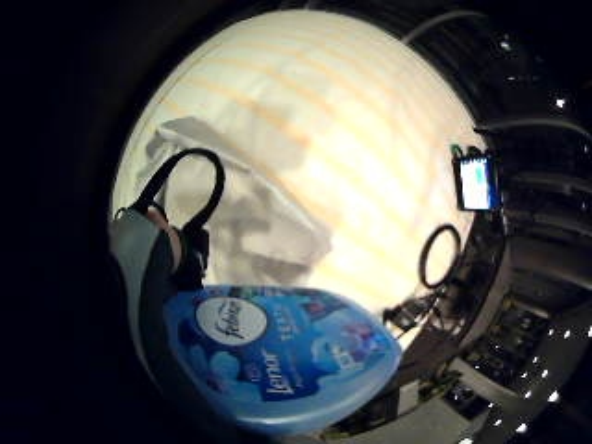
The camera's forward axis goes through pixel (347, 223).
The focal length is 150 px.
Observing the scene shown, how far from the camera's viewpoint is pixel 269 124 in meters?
0.163

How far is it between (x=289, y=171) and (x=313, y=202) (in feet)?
0.174

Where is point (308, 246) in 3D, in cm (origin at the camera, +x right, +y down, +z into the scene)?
(-5.1, 3.0, 19.3)

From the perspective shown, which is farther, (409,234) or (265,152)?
(409,234)

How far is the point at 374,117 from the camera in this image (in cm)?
20.8

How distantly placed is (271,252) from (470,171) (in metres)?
0.414

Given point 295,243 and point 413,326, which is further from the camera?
point 413,326

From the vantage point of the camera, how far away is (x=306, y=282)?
0.647 ft

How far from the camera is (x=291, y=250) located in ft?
0.609

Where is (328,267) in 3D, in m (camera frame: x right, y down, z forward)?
(-0.026, 0.061, 0.207)

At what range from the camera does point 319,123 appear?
184mm

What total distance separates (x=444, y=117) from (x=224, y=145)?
460mm

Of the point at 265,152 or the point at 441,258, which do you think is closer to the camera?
the point at 265,152

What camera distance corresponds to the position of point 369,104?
0.203 metres

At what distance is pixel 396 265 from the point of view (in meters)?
0.247

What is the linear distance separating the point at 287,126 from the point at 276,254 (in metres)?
0.175

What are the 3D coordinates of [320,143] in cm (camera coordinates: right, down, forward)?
(-3.6, -11.1, 18.8)

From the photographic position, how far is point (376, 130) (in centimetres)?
21.1

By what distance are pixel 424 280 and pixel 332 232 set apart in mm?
216

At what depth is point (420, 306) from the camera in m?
0.267

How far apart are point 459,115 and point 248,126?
527mm
